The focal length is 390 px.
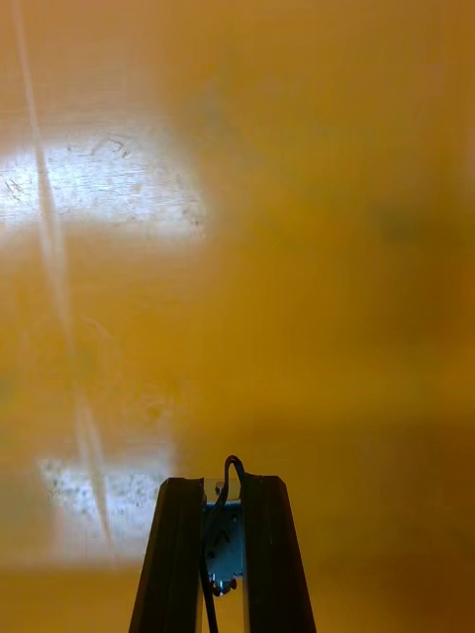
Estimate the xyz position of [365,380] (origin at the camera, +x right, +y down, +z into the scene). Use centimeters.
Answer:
(4.3, 2.3, 12.1)

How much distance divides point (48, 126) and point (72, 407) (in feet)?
0.277

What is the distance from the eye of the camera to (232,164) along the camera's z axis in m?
0.106

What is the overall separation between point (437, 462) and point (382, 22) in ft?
0.430

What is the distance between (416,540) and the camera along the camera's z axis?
13.6cm

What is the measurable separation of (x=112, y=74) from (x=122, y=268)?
5.1 cm

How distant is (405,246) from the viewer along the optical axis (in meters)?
0.111

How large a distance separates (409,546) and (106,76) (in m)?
0.178

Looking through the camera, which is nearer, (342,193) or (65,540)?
(342,193)

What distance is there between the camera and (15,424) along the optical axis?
127 millimetres

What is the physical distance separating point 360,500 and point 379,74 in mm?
131

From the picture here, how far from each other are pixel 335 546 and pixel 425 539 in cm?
3.1

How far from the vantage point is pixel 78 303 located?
117 mm

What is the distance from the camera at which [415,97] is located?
101 mm

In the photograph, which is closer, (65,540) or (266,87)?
(266,87)

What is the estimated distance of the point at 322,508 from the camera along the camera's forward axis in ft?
0.436

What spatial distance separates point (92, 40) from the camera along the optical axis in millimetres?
100

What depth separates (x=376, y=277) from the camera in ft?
0.371

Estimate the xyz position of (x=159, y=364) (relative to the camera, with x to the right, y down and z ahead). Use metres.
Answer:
(-0.021, 0.018, 0.121)

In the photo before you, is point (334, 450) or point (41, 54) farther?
point (334, 450)

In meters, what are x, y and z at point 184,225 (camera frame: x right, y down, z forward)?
(-0.012, -0.023, 0.111)
